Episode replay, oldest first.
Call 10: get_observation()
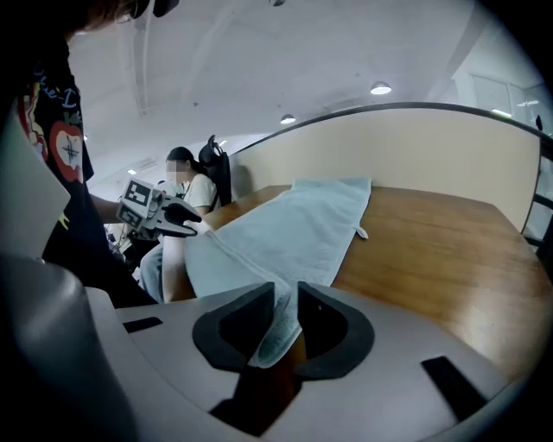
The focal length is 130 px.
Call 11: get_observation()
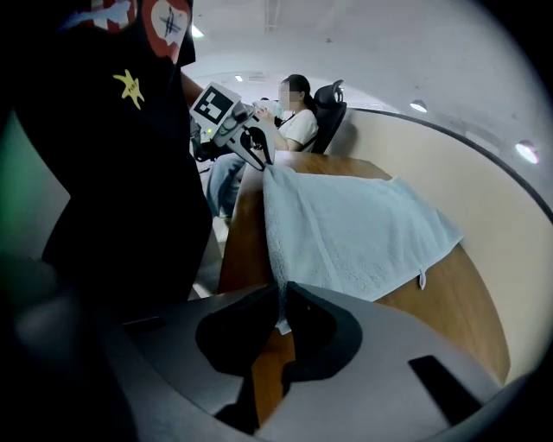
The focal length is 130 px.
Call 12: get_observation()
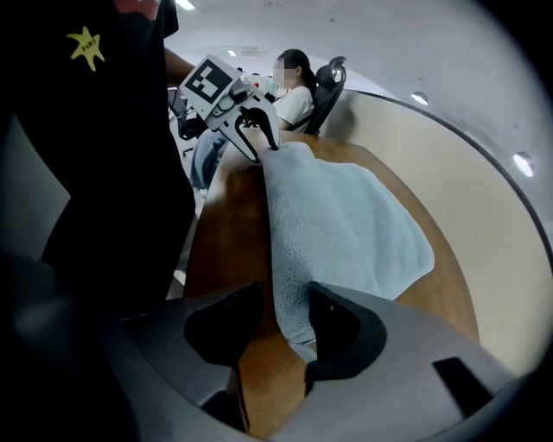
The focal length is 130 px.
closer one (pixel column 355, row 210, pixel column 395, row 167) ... Pixel column 355, row 210
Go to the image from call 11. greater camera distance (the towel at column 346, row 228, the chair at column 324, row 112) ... The chair
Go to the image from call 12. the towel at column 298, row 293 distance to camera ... 4.0 inches
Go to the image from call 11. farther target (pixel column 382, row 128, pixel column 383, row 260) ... Pixel column 382, row 128
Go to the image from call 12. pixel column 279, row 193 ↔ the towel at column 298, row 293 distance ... 4.2 inches
